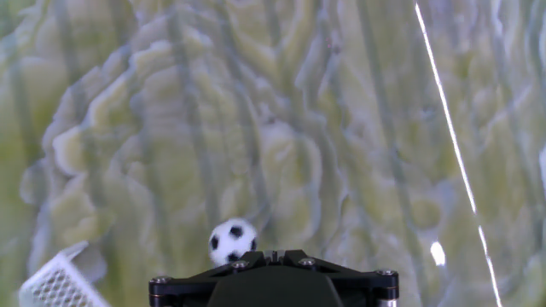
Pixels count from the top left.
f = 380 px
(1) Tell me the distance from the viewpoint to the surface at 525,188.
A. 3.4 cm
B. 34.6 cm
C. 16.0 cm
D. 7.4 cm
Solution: B
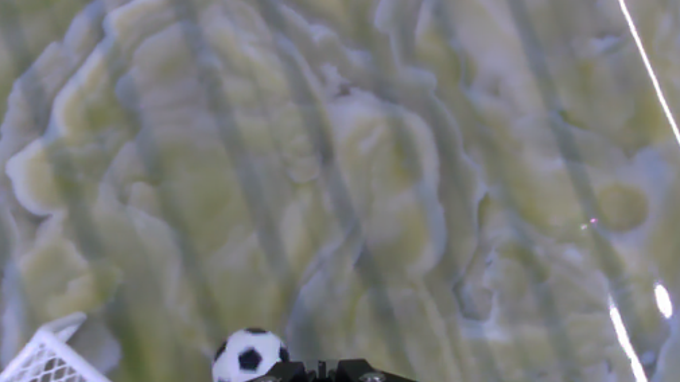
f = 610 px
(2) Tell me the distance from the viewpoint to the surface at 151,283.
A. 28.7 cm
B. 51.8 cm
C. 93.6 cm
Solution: A
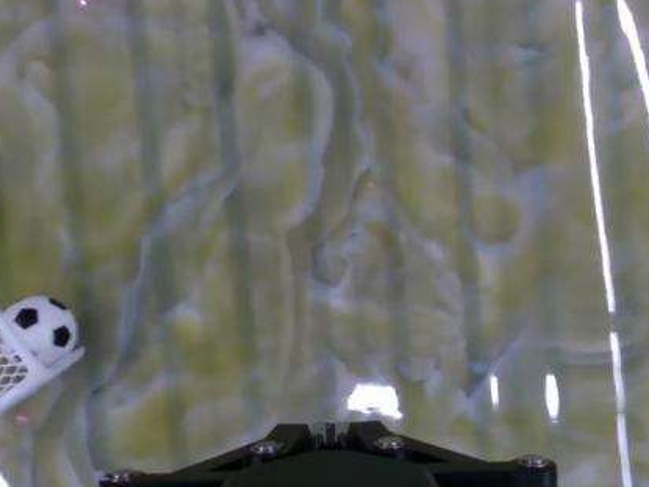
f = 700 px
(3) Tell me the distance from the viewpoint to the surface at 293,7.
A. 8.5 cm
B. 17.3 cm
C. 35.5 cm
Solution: C
